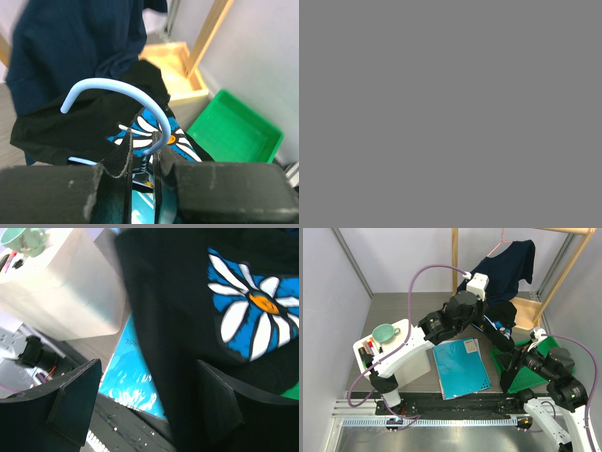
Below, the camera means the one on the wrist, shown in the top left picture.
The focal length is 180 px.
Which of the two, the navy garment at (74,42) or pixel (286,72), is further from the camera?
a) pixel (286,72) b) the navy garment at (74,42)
a) pixel (286,72)
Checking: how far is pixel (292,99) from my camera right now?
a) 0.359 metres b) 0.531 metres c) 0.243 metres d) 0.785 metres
b) 0.531 metres
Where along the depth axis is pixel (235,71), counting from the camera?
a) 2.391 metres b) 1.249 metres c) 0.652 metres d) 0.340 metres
c) 0.652 metres
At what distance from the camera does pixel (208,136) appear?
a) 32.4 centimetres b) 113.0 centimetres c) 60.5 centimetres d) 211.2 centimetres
c) 60.5 centimetres
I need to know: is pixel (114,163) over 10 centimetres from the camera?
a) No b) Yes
a) No
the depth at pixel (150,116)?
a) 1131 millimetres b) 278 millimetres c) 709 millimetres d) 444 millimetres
d) 444 millimetres
